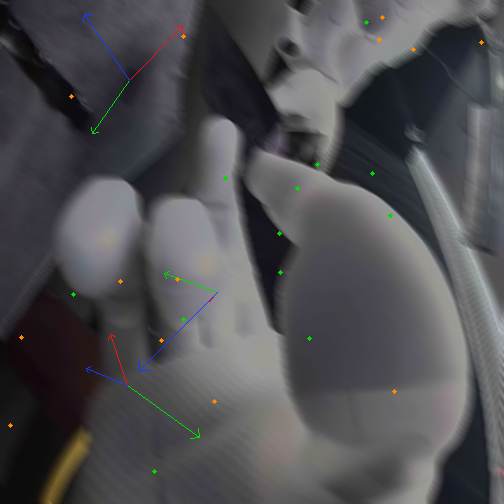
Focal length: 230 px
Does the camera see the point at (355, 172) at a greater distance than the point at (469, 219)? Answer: Yes
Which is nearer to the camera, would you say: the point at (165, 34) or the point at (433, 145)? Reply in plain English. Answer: The point at (165, 34) sits closer.
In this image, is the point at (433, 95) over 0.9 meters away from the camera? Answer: Yes
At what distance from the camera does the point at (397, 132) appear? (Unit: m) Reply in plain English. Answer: The depth is 2.03 meters.
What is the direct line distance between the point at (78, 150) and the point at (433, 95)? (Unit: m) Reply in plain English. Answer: Around 2.94 meters, point to point.
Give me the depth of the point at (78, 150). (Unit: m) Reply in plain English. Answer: The depth is 0.17 meters.
